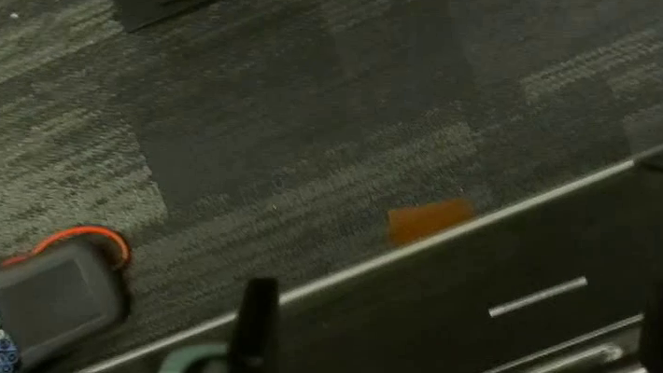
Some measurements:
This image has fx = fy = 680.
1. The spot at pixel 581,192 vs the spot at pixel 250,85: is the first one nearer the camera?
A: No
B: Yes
B
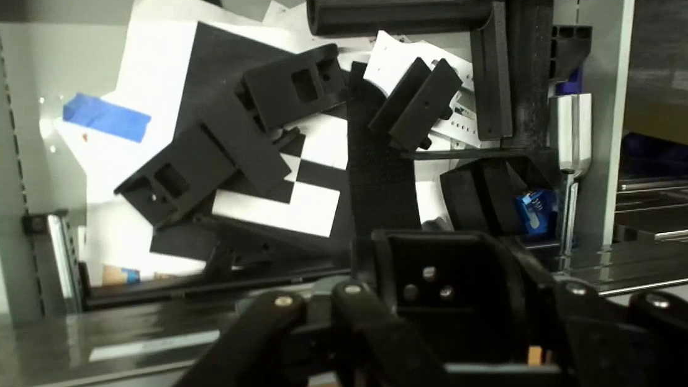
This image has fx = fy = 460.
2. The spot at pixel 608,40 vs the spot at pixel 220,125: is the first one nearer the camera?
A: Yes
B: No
B
